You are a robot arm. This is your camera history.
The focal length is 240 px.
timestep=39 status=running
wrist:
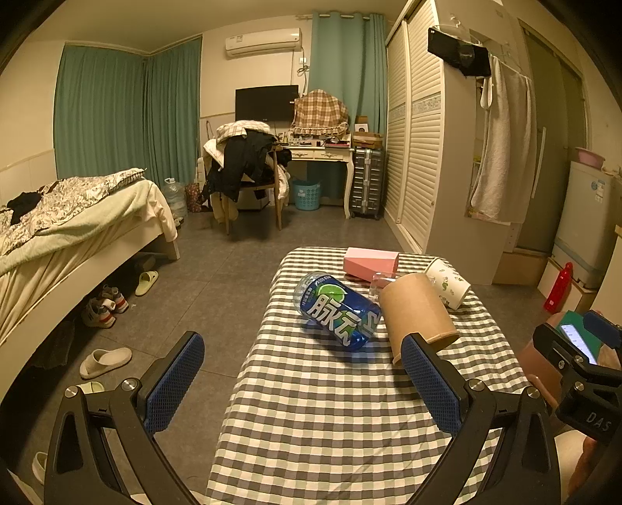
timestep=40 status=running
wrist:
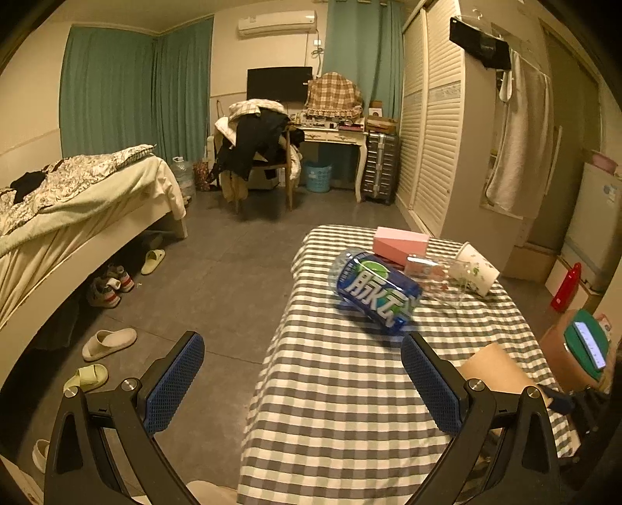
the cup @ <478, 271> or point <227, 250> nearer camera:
The cup @ <478, 271>.
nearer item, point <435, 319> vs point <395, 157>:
Point <435, 319>.
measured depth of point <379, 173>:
209.8 cm.
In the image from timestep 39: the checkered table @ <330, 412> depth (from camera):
21.7 cm.
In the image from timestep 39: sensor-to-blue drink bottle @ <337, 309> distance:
28.4 cm.
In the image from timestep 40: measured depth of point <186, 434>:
53.8 cm.
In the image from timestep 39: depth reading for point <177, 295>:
121.9 cm.
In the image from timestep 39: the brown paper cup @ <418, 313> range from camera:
23.2 cm.
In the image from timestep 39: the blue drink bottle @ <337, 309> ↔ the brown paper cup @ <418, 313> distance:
9.8 cm.
